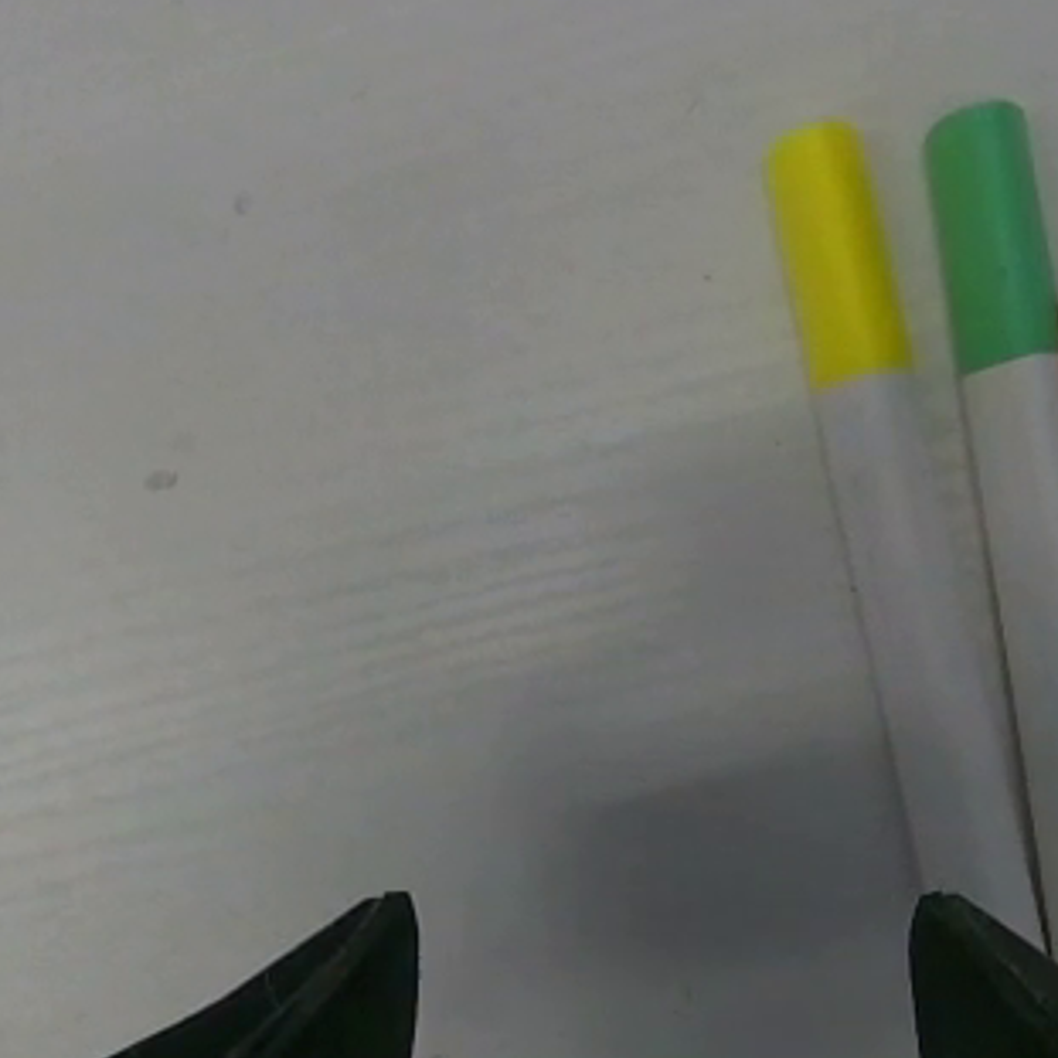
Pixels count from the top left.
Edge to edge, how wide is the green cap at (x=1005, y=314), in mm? 12 mm
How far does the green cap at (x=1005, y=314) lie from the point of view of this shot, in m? 0.159 m
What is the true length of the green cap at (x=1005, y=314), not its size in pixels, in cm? 3.0 cm
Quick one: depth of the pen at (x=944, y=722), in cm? 17.1 cm
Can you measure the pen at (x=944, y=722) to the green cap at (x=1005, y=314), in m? 0.051 m
